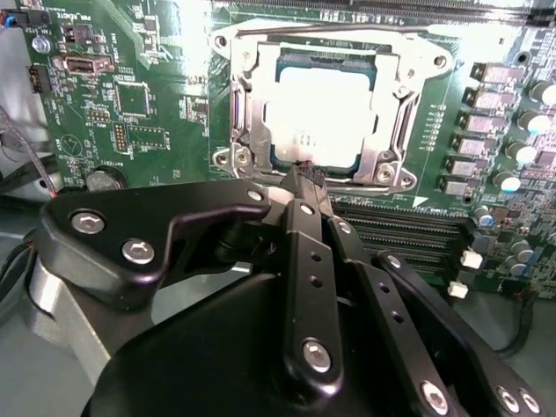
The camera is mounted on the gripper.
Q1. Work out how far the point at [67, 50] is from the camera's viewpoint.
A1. 16.3 cm

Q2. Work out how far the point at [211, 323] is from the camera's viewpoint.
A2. 6.9 cm

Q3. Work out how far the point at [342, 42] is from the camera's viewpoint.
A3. 14.4 cm

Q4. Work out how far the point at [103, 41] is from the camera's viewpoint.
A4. 15.9 cm

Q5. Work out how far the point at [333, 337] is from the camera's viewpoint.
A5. 6.8 cm

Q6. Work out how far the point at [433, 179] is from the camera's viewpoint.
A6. 17.1 cm

